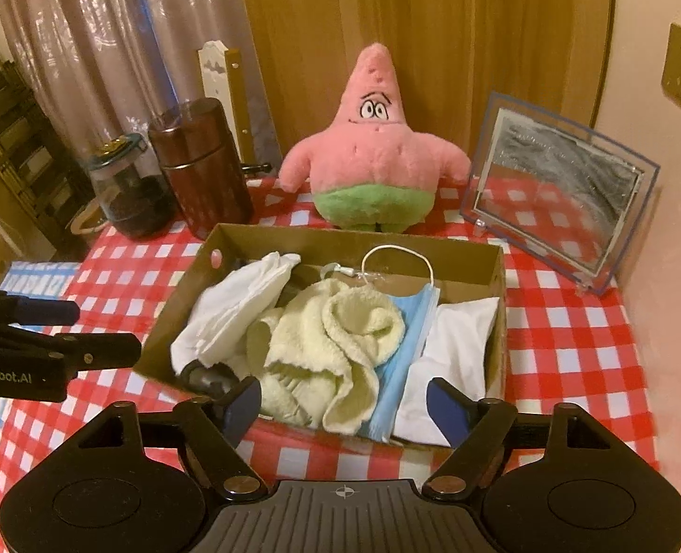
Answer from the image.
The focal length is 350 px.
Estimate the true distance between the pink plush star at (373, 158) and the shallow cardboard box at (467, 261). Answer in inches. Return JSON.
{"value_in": 5.6}
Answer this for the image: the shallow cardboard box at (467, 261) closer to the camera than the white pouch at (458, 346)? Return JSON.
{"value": false}
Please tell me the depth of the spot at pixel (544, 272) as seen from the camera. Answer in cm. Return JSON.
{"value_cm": 35.4}
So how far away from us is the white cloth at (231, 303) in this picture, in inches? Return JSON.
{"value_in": 12.4}
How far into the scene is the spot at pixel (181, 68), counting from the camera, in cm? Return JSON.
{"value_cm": 108.0}
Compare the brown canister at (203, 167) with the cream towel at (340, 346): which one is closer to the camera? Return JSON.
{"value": "cream towel"}
